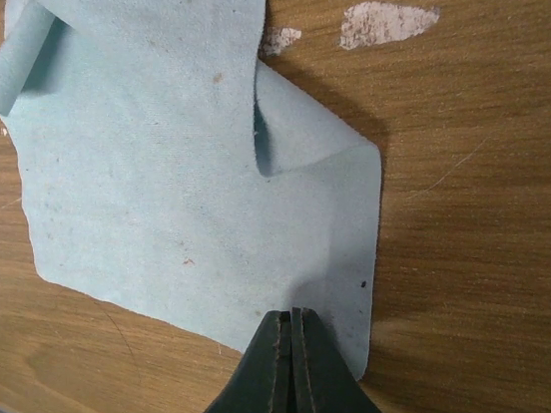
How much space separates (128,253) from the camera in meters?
0.125

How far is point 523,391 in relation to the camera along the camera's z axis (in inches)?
2.93

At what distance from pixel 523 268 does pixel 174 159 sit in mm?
85

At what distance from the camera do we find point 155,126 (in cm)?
10.6

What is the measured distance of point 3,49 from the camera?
109 millimetres

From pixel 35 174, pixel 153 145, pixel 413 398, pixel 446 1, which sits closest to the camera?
pixel 446 1

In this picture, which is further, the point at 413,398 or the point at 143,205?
the point at 143,205

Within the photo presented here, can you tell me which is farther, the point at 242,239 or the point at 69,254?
the point at 69,254

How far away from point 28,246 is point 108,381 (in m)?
0.061

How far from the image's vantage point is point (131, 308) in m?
0.131

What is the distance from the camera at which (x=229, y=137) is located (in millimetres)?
93

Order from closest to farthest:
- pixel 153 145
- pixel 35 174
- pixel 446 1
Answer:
pixel 446 1
pixel 153 145
pixel 35 174

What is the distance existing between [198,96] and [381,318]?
6.7 cm

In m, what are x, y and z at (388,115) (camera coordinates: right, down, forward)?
(0.022, -0.018, 0.076)

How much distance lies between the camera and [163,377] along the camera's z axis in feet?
0.431

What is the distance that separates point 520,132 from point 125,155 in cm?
10.0

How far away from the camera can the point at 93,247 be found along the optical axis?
13.4cm

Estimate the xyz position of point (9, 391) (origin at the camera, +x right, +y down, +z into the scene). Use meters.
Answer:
(-0.129, 0.090, 0.195)

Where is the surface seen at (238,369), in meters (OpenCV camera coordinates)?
(-0.006, 0.028, 0.067)

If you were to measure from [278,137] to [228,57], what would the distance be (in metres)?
0.021

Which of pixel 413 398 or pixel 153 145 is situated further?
pixel 153 145

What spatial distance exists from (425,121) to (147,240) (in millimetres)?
86

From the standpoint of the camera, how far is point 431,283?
0.260 ft
